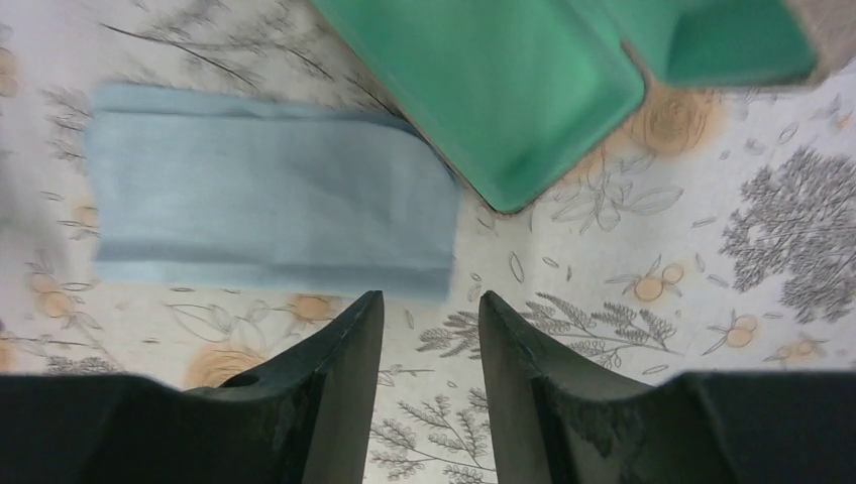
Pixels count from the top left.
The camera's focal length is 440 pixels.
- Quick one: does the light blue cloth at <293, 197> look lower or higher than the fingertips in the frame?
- The light blue cloth at <293, 197> is higher in the frame.
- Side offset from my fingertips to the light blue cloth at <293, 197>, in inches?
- From here, 2.0 in to the left.
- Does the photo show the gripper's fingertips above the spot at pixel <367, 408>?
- Yes.
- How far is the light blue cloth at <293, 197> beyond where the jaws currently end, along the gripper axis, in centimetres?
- 3.8 cm in the pointing direction.
